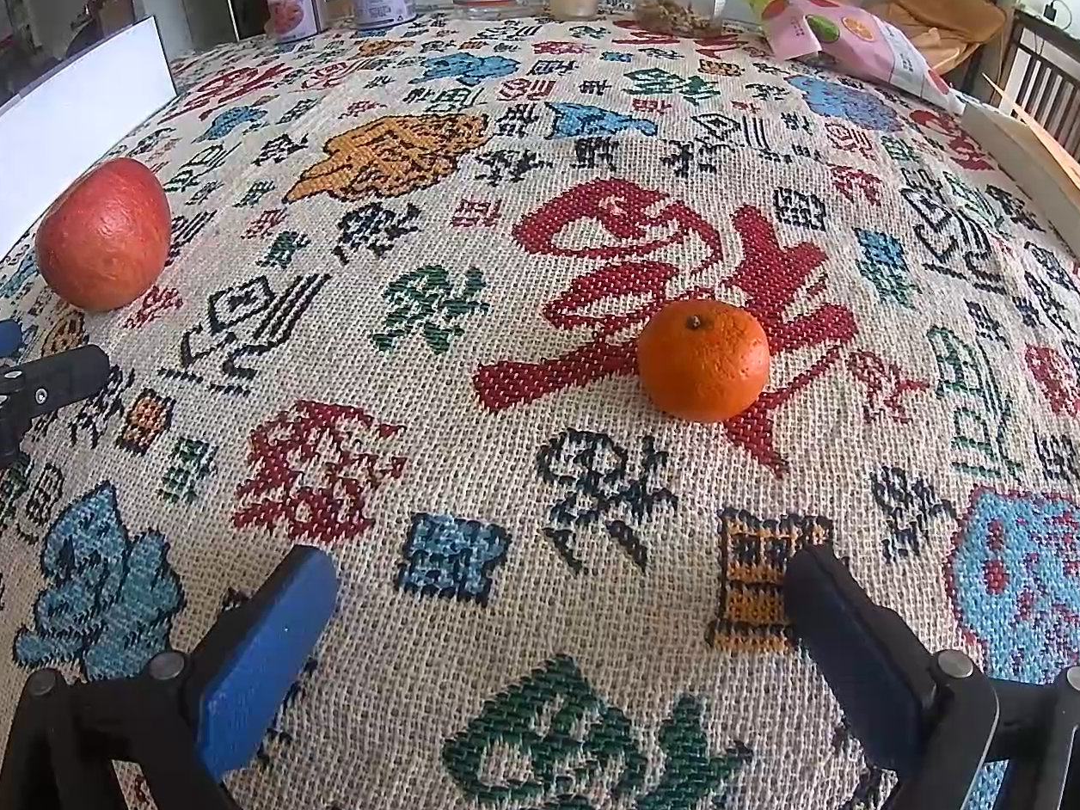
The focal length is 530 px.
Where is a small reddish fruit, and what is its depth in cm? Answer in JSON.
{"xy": [126, 250], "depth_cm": 15.1}
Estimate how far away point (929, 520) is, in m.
0.115
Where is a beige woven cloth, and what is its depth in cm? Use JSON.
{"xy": [556, 704], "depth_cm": 9.4}
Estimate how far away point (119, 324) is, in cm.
16.4
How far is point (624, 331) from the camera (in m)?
0.156
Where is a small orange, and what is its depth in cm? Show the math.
Pixel: (704, 352)
Edges: (637, 360), (769, 360)
Size in pixels = 769 − 637 = 132 px
Physical size ≈ 3.3 cm
Distance = focal length × physical size / size in pixels = 530 × 3.3 / 132 = 13.2 cm
